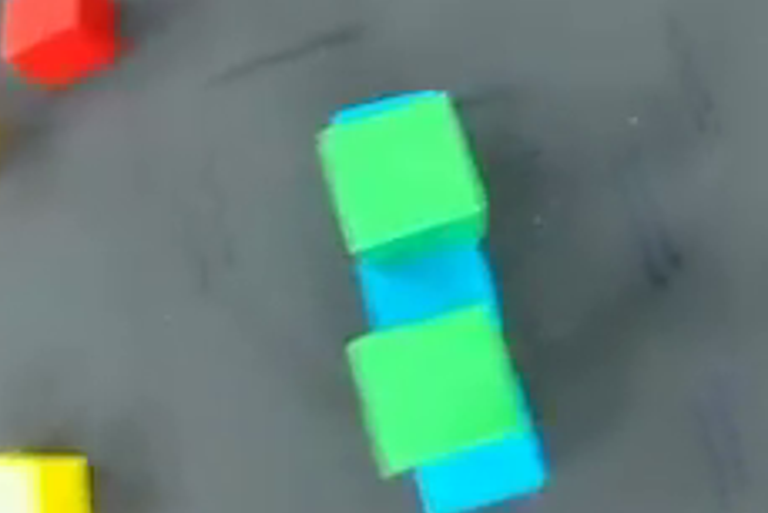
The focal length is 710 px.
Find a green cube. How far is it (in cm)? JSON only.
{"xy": [437, 383], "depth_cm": 14.8}
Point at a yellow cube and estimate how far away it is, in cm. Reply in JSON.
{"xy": [21, 501], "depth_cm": 17.4}
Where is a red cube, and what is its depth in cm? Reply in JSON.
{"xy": [58, 15], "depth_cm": 19.1}
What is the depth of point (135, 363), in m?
0.21
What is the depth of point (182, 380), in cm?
20.7
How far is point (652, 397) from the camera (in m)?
0.20
